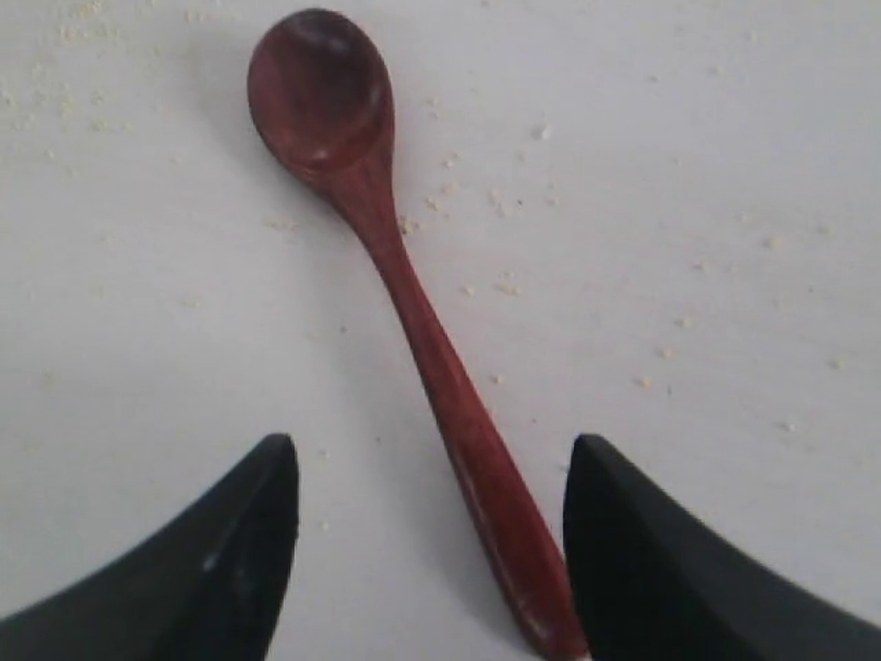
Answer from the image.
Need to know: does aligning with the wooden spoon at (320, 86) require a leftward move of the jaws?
yes

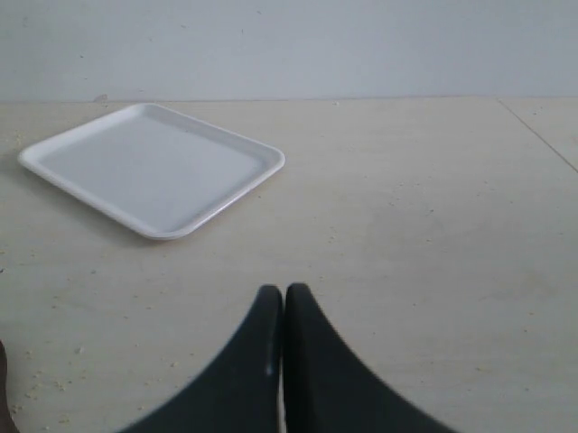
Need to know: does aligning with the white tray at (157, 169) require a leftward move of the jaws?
yes

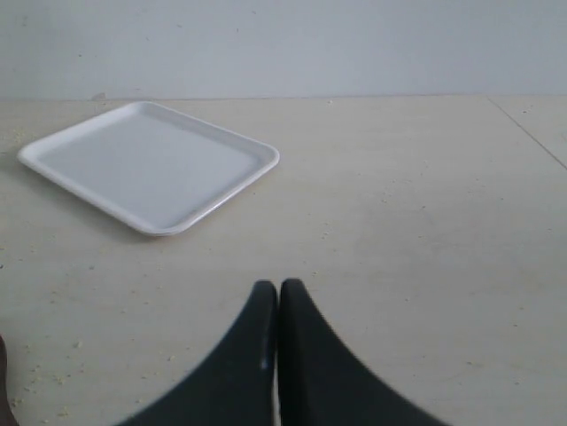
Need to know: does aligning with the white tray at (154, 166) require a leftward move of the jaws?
yes

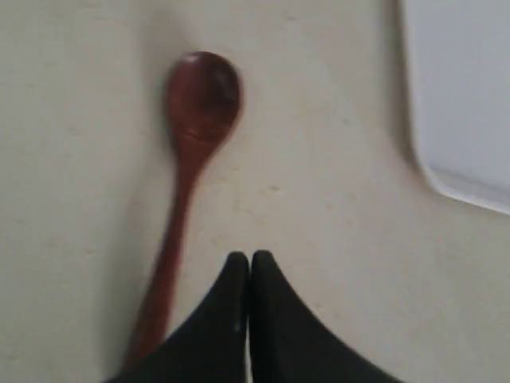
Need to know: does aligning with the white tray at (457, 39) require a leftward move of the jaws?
no

